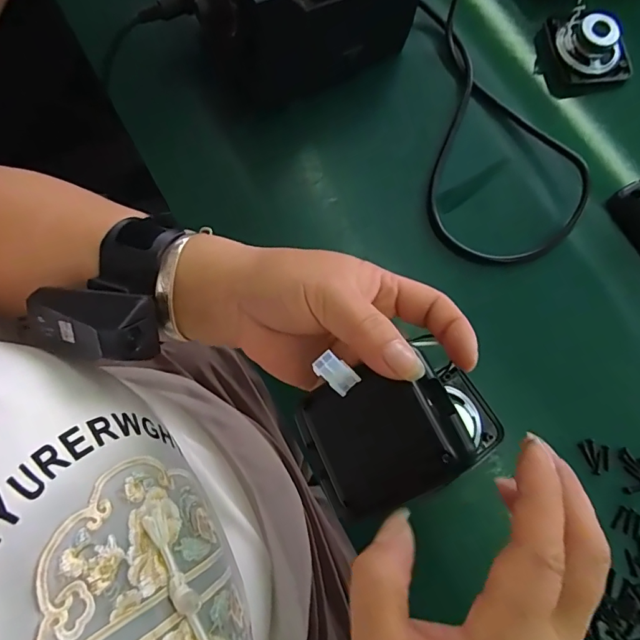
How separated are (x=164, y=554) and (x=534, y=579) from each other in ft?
0.516

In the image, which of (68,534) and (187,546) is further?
(187,546)

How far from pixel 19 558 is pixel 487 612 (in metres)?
0.169

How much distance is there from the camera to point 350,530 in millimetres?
205

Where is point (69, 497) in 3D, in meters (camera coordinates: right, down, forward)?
(-0.104, 0.074, 0.184)

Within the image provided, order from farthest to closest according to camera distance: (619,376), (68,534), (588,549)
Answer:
(619,376)
(68,534)
(588,549)

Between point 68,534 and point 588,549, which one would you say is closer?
point 588,549

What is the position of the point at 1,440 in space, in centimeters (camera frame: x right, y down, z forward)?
(-12.4, 4.7, 17.4)

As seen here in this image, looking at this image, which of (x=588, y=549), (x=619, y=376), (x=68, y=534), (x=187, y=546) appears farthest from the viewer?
(x=619, y=376)

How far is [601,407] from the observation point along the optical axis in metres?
0.311

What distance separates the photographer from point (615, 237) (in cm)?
35.3

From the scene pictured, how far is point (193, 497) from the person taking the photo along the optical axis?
242 mm

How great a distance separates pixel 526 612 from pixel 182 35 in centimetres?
42.0

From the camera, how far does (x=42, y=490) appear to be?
0.581ft

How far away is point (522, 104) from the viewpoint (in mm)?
412

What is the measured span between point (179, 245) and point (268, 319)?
0.218ft

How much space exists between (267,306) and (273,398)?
0.977 ft

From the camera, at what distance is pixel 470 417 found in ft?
0.981

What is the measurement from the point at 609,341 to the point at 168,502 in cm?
31.2

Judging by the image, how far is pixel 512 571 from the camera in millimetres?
151

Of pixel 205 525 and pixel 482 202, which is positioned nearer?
pixel 205 525

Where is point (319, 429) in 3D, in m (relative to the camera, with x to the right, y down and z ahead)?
(0.000, 0.054, 0.218)

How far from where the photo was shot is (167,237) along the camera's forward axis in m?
0.244
